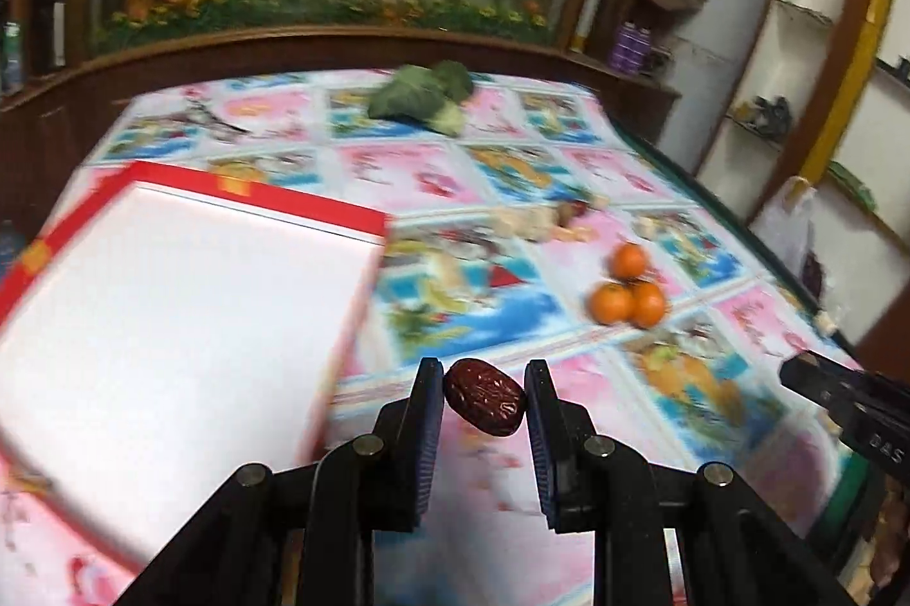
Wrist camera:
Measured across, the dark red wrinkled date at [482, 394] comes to 0.7in.
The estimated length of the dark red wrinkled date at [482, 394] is 1.0in.
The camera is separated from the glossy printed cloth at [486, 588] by 5.0in.
